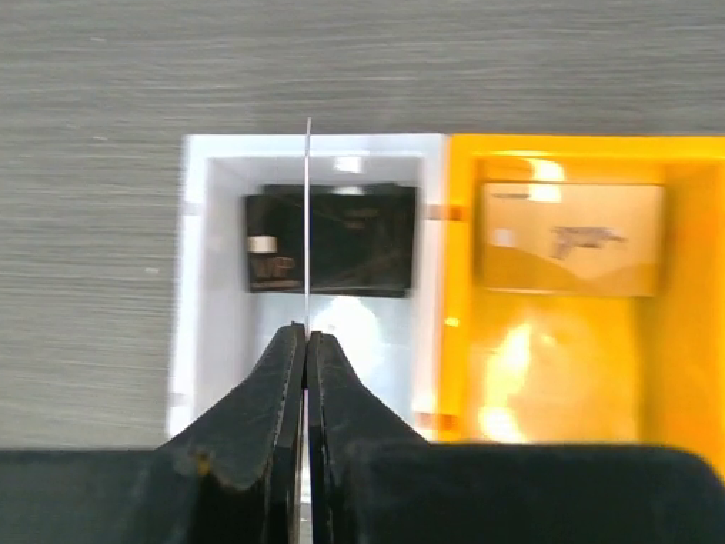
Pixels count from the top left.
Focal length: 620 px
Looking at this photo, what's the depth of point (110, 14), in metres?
0.380 metres
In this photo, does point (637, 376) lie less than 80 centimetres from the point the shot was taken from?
Yes
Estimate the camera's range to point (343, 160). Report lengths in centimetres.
28.4 centimetres
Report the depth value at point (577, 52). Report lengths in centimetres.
34.5 centimetres
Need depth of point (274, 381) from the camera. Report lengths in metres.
0.104 metres
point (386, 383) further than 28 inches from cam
No
